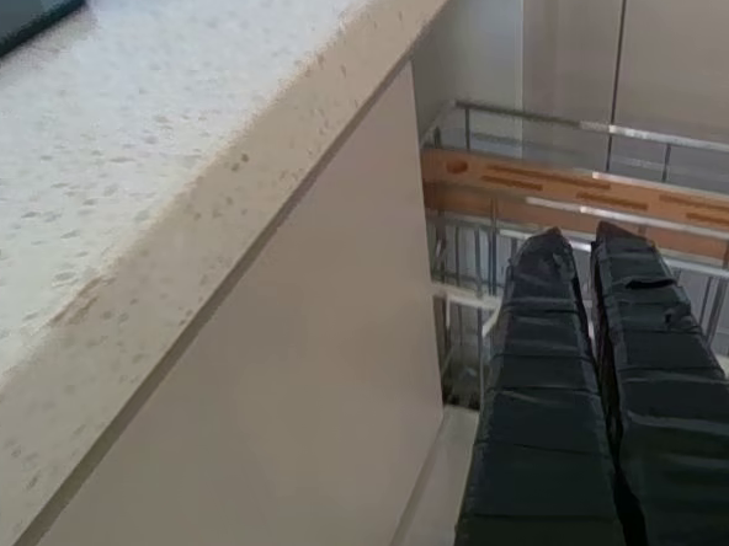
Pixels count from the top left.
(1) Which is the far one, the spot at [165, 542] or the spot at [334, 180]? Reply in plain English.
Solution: My answer is the spot at [334, 180].
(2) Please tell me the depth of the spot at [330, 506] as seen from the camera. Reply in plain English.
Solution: Somewhere near 45.7 centimetres.
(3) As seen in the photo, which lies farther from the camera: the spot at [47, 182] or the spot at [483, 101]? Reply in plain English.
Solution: The spot at [483, 101], I'd say.
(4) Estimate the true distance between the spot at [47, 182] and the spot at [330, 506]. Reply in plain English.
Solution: That's roughly 27.2 centimetres.
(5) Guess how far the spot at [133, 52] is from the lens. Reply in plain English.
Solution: Around 30.3 centimetres.
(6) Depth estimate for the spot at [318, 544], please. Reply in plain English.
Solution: Around 44.9 centimetres.
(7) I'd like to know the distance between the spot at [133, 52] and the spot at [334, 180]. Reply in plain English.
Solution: ~10.9 centimetres
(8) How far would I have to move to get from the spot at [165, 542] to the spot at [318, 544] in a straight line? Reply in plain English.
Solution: Close to 16.1 centimetres.
